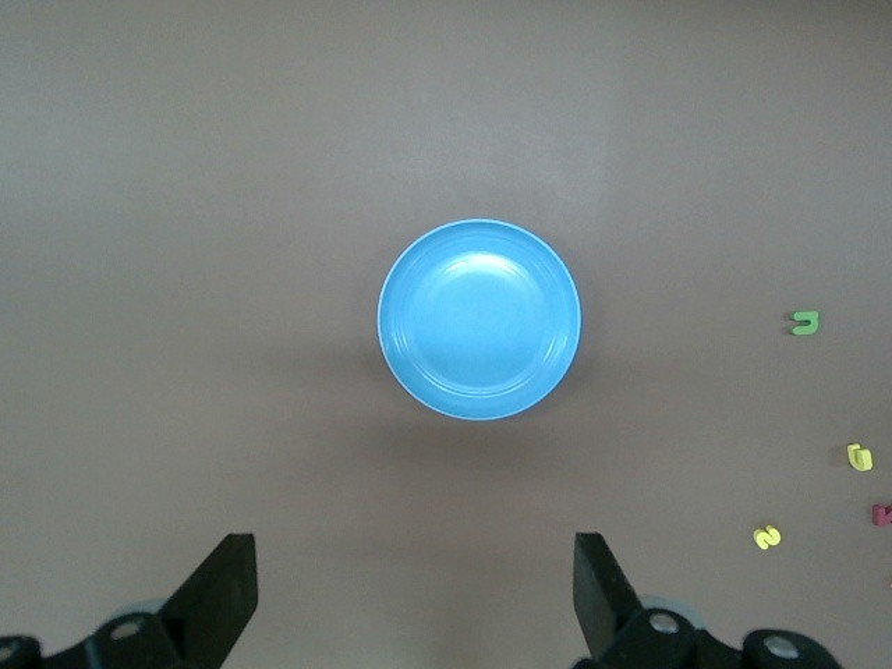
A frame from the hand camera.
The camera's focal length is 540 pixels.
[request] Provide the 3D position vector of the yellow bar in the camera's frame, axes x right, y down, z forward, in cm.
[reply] [41.9, 11.8, 54.7]
